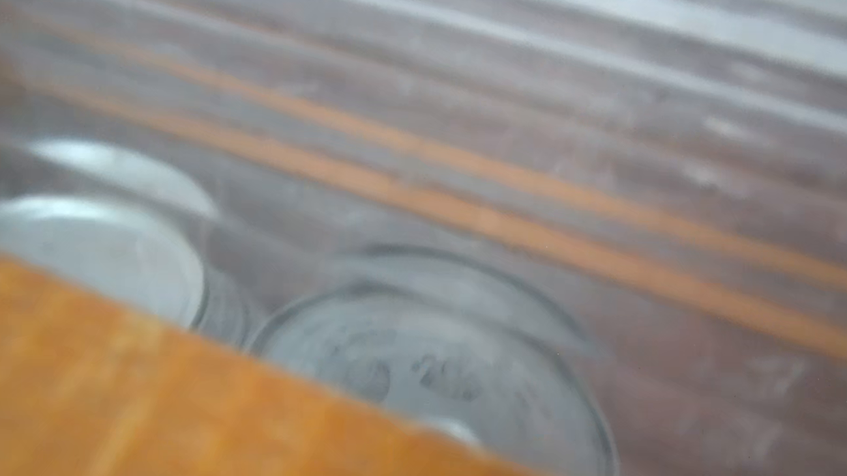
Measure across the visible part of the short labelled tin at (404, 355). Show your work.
Physical size ≈ 14.8 cm
Edges: (283, 309), (610, 434)
Apparent size = √((610 − 283)² + (434 − 309)²) = 350 px
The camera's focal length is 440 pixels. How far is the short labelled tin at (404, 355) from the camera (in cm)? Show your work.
Distance from the camera = focal length × physical size ÷ apparent size = 440 × 14.8 ÷ 350 = 18.6 cm
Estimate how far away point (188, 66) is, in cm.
25.6
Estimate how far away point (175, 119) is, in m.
0.24
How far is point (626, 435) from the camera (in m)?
0.18
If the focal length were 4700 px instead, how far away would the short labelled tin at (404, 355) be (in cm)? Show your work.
Distance from the camera = focal length × physical size ÷ apparent size = 4700 × 14.8 ÷ 350 = 198.7 cm
